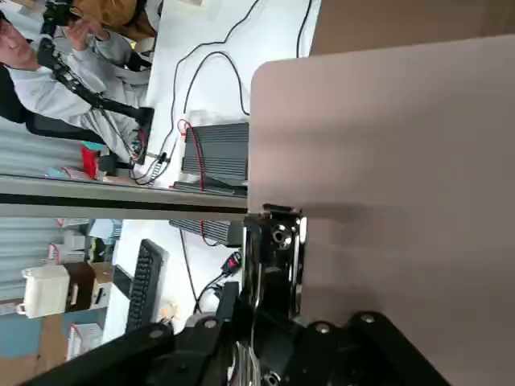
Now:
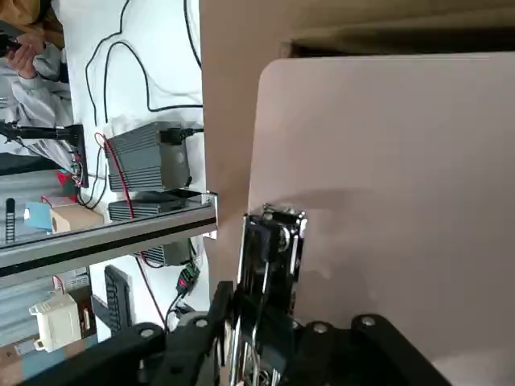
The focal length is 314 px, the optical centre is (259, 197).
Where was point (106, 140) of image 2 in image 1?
[190, 127]
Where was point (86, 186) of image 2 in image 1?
[141, 163]
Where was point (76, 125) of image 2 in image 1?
[148, 108]
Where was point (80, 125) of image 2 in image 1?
[152, 109]
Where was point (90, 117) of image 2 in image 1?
[166, 105]
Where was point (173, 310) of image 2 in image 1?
[211, 287]
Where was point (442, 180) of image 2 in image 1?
out of view
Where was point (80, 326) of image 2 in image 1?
[66, 300]
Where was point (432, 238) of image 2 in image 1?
out of view
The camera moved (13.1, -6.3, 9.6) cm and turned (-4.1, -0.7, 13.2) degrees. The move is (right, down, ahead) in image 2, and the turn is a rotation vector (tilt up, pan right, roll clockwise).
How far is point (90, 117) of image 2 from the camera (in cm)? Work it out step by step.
Match in image 1: (166, 105)
Lens distortion: small
With the camera's turn undone = (166, 105) rotated by (4.1, 0.7, -13.2) degrees = (147, 105)
Shift in x = 147 - 90 = 57 px
Pixels from centre = 147 - 259 = -112 px
Depth = (focal length × move right - pixels from centre × move ahead) / shift = (314 × 13.1 - (-112) × 9.6) / 57 = (4113.4 - (-1075.2)) / 57 = 5188.6 / 57 = 91.0 cm
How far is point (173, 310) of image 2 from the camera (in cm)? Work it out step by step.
Match in image 1: (211, 287)
Lens distortion: small
With the camera's turn undone = (211, 287) rotated by (4.1, 0.7, -13.2) degrees = (235, 271)
Shift in x = 235 - 173 = 62 px
Pixels from centre = 235 - 259 = -24 px
Depth = (focal length × move right - pixels from centre × move ahead) / shift = (314 × 13.1 - (-24) × 9.6) / 62 = (4113.4 - (-230.4)) / 62 = 4343.8 / 62 = 70.1 cm
